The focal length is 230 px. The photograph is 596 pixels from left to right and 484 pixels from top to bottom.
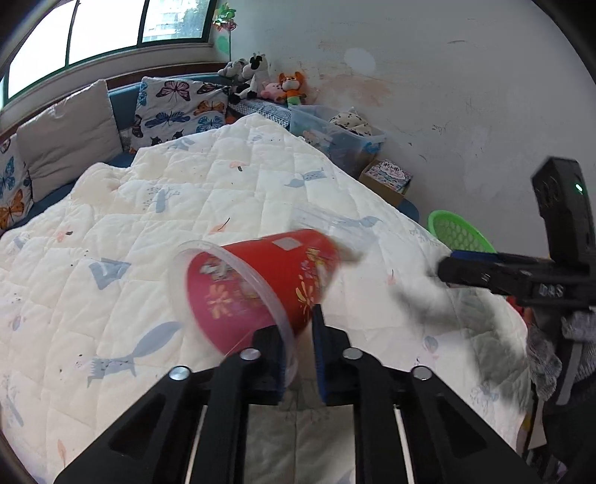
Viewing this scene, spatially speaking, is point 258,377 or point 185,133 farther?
point 185,133

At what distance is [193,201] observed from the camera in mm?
253

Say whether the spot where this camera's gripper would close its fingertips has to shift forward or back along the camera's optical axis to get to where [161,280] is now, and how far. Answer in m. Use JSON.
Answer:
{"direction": "forward", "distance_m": 0.047}

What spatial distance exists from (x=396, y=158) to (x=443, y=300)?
3.238ft

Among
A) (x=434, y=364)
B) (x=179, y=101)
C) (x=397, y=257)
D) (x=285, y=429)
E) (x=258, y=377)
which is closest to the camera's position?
(x=258, y=377)

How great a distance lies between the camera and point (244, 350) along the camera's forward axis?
79mm

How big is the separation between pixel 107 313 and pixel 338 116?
1099 mm

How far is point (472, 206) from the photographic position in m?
0.830

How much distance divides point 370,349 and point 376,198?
25.3 centimetres

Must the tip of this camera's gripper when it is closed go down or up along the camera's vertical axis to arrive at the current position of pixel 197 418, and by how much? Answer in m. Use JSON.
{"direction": "down", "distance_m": 0.022}

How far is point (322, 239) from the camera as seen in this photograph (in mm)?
172

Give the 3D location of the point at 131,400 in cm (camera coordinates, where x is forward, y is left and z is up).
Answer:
(10.5, 11.8, -10.5)

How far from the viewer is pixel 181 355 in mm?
141

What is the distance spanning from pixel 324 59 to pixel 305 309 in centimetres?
140.0

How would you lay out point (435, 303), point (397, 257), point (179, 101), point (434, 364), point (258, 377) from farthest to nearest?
point (179, 101) → point (397, 257) → point (435, 303) → point (434, 364) → point (258, 377)

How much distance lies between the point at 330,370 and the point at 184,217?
22.6 centimetres

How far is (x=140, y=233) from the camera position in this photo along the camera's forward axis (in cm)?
20.3

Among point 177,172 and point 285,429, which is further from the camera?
point 177,172

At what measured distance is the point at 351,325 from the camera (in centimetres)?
19.0

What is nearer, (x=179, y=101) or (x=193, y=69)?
(x=179, y=101)

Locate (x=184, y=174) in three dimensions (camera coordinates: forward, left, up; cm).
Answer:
(28.3, 15.9, 11.2)

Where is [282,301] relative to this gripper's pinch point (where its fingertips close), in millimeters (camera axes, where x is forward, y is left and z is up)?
(-29, 6, 13)

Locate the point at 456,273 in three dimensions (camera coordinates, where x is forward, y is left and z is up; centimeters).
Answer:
(13.1, -11.0, -1.4)

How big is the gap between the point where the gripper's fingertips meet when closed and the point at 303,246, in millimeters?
42

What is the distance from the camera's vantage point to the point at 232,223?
24.3 centimetres

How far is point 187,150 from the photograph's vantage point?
31.5 cm

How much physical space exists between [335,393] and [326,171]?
14.03 inches
